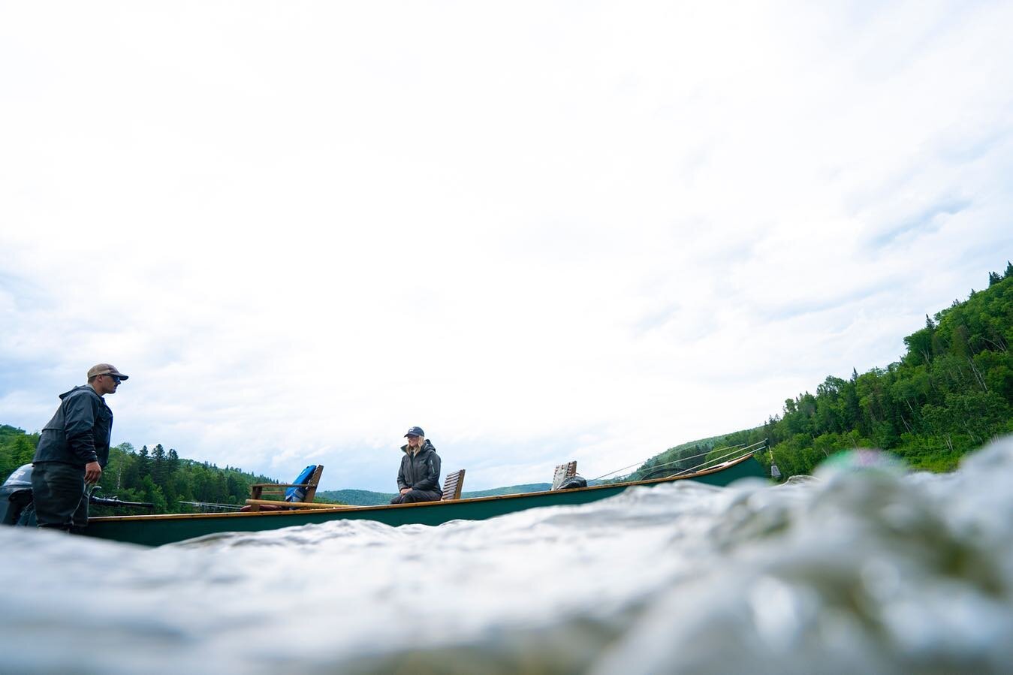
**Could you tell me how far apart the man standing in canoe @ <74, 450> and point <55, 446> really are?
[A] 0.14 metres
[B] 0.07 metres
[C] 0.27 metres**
A

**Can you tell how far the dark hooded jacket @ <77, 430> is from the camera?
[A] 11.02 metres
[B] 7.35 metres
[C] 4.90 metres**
C

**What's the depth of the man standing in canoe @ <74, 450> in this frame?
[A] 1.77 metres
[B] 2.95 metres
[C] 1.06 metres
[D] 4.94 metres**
D

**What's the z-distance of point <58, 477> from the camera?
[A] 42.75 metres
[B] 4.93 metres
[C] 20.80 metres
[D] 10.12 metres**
B

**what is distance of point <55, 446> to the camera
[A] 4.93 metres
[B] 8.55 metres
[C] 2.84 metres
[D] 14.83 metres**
A

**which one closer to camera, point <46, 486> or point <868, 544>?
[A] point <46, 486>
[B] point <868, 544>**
B

